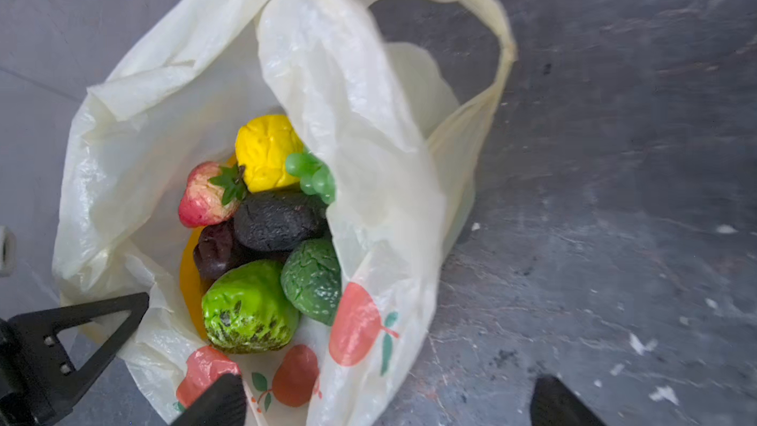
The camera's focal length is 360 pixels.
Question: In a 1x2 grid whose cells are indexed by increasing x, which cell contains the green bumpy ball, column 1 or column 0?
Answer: column 0

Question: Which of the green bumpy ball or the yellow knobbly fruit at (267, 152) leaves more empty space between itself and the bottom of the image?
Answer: the yellow knobbly fruit

